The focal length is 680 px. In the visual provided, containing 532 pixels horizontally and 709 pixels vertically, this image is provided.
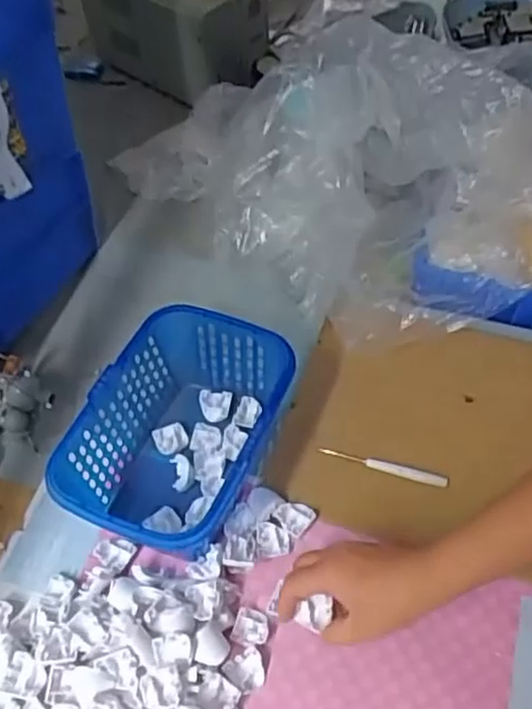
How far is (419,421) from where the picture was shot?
0.73 m

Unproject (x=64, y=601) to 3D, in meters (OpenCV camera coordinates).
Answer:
(-0.176, 0.218, 0.597)

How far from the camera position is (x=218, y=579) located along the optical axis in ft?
1.91

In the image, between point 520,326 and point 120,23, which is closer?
point 520,326

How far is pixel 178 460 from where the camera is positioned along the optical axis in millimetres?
660

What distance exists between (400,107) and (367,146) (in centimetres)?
9.4

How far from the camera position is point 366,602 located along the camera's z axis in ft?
1.55

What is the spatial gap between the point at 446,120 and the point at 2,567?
60.6cm

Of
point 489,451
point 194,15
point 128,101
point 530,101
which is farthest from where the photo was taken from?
point 128,101

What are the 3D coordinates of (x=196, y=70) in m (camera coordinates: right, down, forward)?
(-0.093, -0.382, 0.949)

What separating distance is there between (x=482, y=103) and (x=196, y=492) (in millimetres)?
471

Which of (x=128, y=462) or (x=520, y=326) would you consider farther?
(x=520, y=326)

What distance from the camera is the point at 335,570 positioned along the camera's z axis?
0.50 m

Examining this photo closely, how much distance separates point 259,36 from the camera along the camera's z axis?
99.1 centimetres

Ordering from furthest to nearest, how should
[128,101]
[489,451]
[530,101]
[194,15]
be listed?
[128,101] > [194,15] > [489,451] > [530,101]

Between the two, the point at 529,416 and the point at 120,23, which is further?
the point at 120,23

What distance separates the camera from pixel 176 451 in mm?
688

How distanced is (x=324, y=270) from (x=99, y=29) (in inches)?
20.46

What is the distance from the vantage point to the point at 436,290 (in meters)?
0.70

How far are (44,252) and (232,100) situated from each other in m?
0.37

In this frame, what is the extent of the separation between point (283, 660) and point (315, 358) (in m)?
0.34

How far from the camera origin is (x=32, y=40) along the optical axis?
66.4cm

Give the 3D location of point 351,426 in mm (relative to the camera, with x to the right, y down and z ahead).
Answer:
(91, 77, 718)
